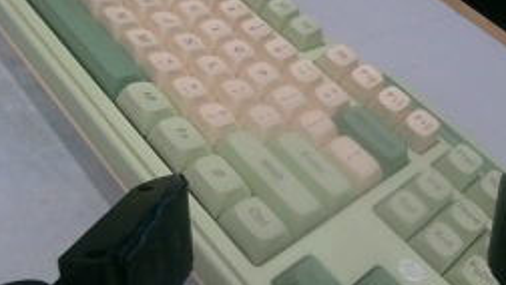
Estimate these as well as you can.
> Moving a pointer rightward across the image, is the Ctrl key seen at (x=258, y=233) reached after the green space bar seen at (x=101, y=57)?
Yes
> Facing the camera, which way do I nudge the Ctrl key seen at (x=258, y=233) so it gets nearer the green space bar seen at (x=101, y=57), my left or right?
Right
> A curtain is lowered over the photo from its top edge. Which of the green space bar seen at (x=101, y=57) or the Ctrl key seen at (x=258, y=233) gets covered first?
The green space bar
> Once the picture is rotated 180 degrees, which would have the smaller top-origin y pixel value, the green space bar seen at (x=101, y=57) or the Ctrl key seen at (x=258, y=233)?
The Ctrl key
